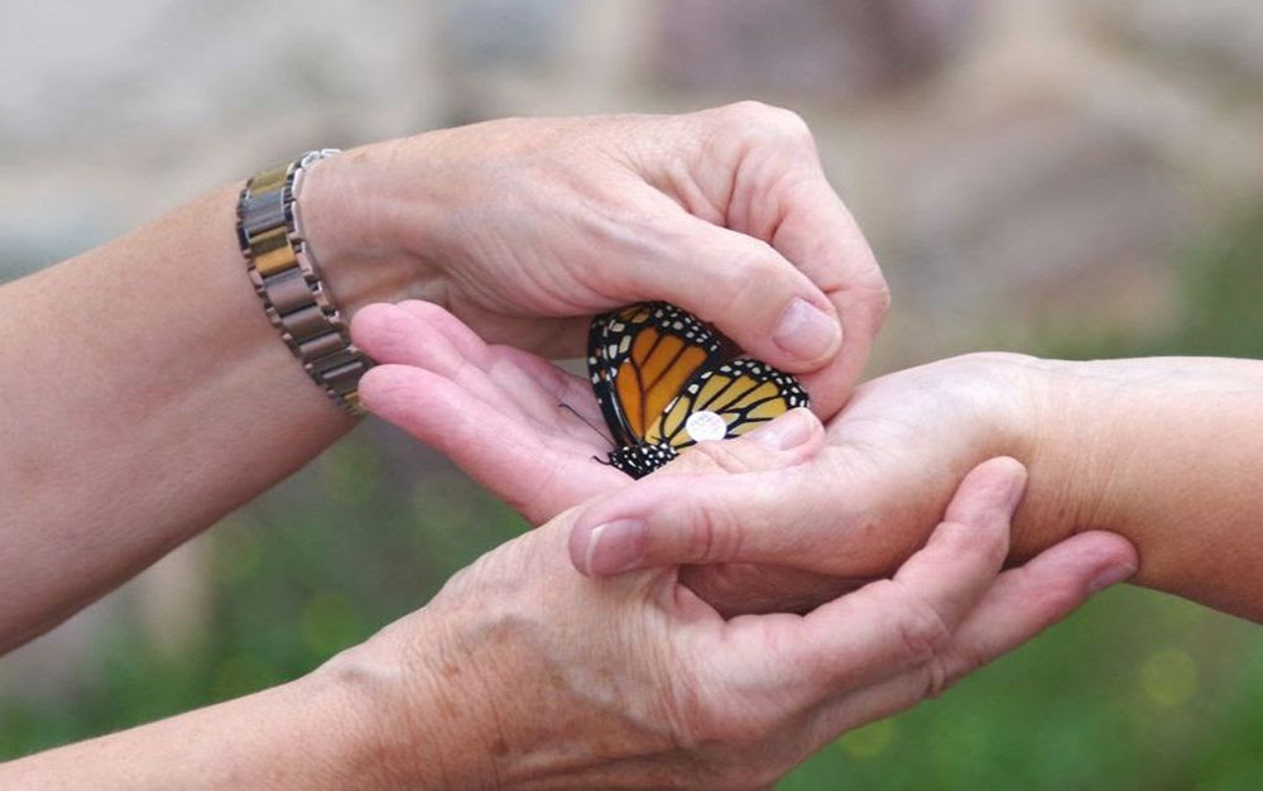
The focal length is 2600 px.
The metal link bracelet at pixel <298, 279> nearer to the lens than the spot at pixel <459, 679>? True or false? false
i need the depth for the spot at pixel <1138, 454>
(in mm) 540 millimetres
Is the spot at pixel <587, 428> less than 1000 millimetres away from where the picture was taken? True or false? true
Can you tell how far the spot at pixel <605, 245> is from the camera, in mm? 553 millimetres
So how far is the metal link bracelet at pixel <298, 279> from the spot at pixel <605, 245>, in mm? 77 millimetres
The spot at pixel <1138, 454> is how far from the spot at pixel <587, 428>, in mm? 118 millimetres
